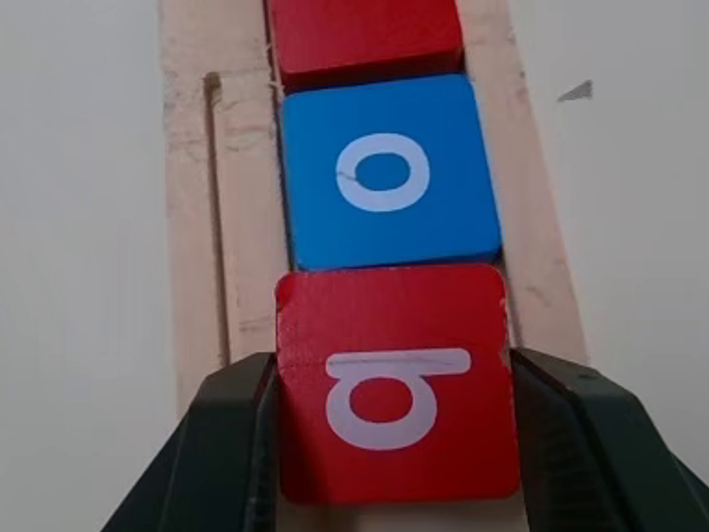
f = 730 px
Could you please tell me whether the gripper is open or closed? The gripper is partly open, with its jaws on either side of a block.
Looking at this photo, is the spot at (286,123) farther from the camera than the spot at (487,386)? yes
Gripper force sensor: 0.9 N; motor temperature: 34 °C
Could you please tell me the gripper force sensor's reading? The gripper force sensor reads 0.9 N.
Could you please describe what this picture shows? Two black gripper jaws are on either side of a red block with a white letter on it, next to a blue block and another red block in a pale wooden holder on a light surface.
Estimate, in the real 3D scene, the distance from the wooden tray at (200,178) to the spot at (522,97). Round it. approximately 0.06 m
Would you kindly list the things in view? Two red blocks, a blue block, a wooden holder, black gripper jaws, a light surface
